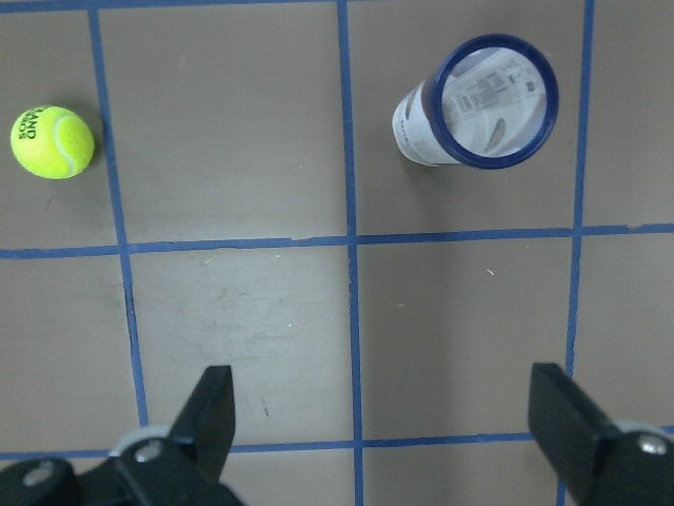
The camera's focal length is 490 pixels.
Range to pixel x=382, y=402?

about 0.556 m

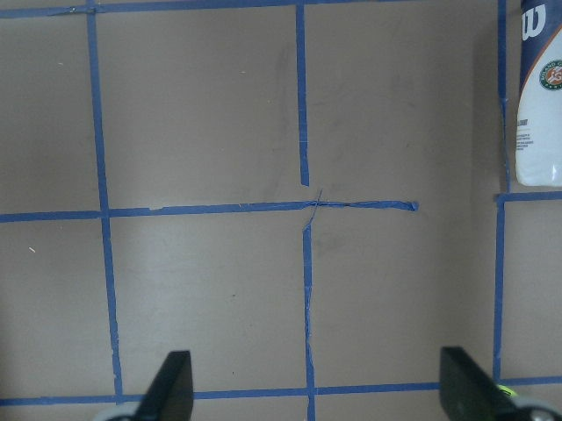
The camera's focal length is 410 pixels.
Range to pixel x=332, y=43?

about 0.475 m

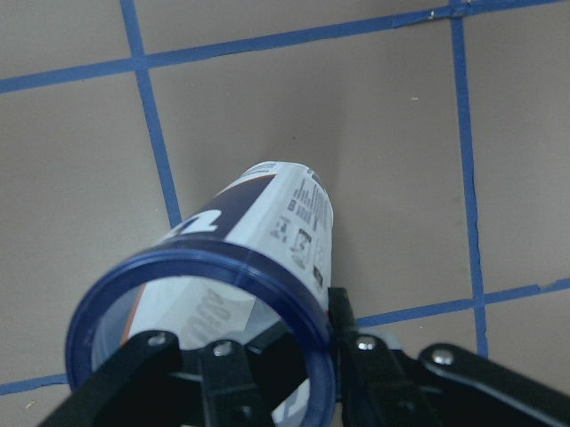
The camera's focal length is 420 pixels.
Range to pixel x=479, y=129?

about 0.336 m

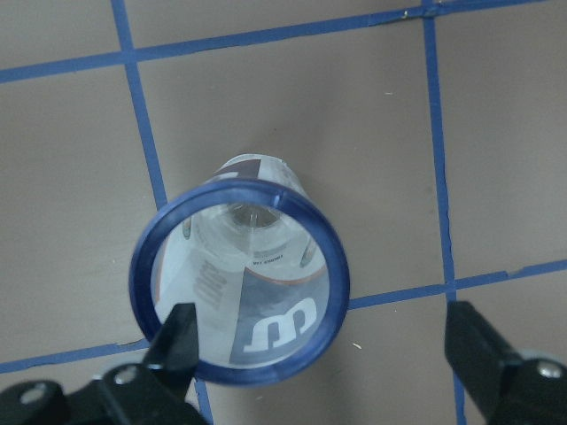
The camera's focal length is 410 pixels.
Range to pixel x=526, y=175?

about 0.369 m

